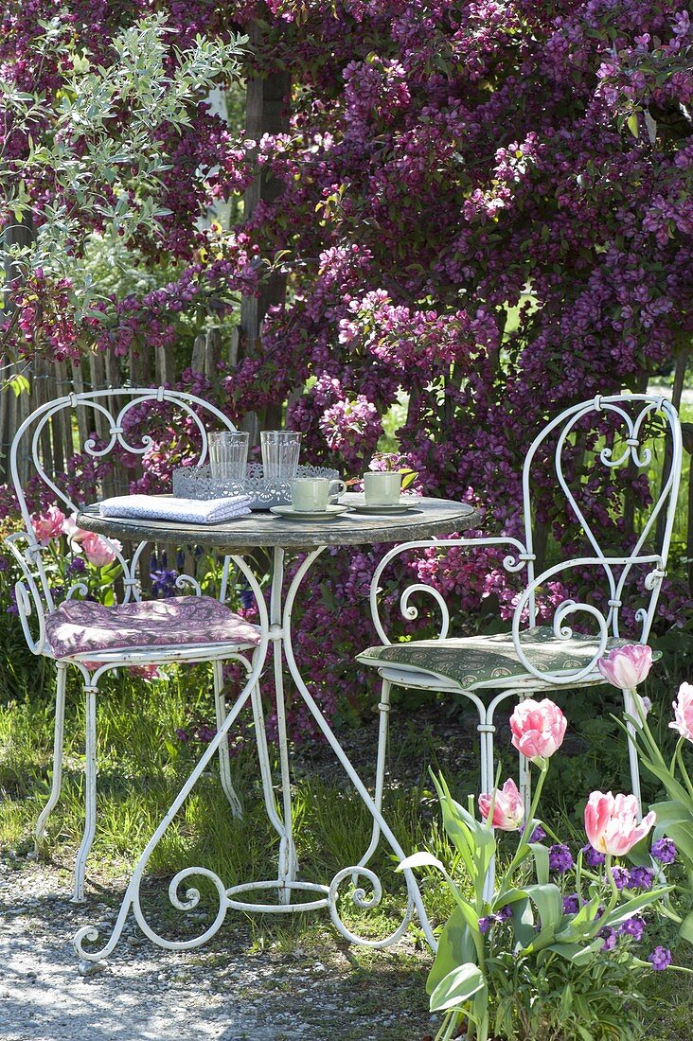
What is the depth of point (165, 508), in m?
4.83
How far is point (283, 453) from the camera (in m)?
5.22
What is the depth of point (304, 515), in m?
4.82
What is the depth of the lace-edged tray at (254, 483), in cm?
513.2
